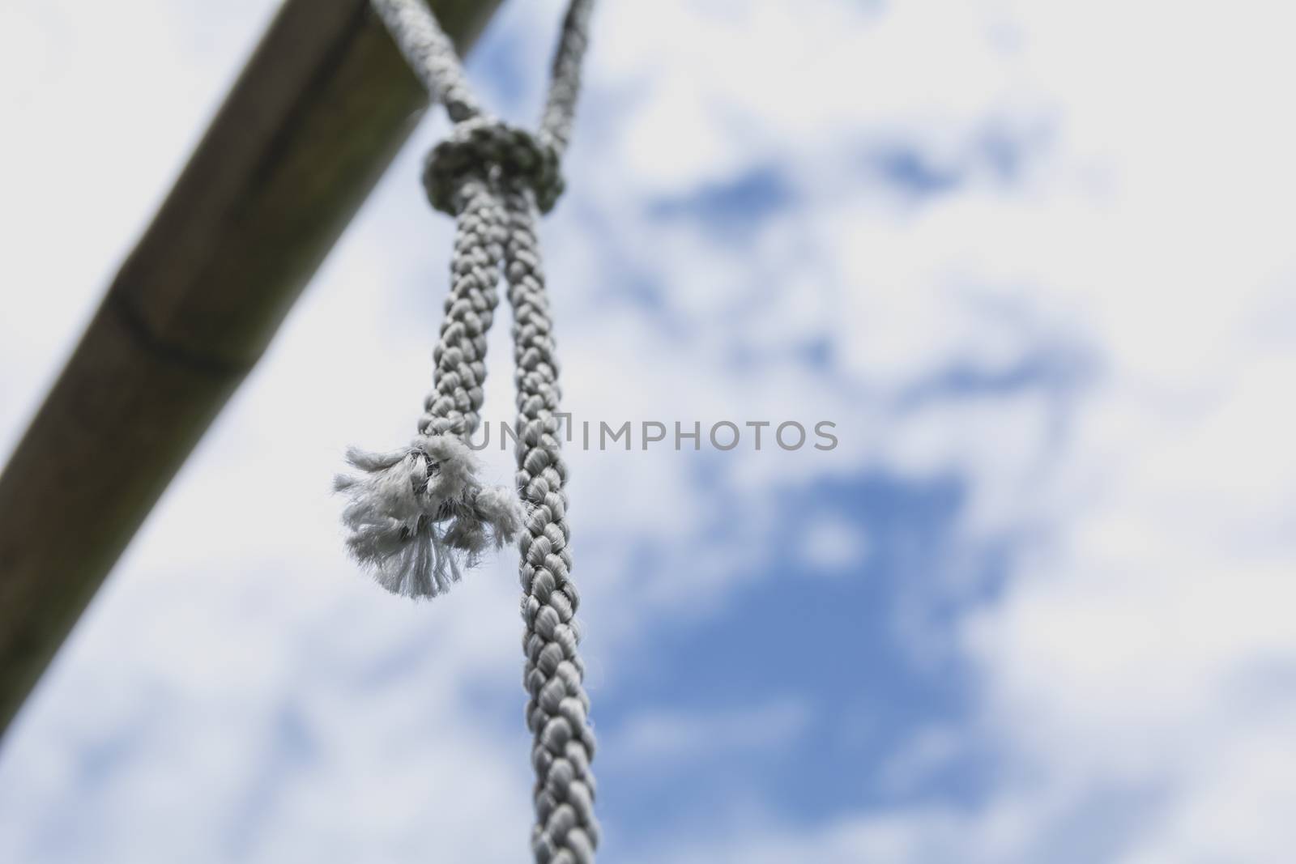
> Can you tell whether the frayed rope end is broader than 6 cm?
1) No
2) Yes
1)
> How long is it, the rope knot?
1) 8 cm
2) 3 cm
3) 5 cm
2)
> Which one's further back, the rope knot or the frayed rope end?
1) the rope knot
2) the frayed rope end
1)
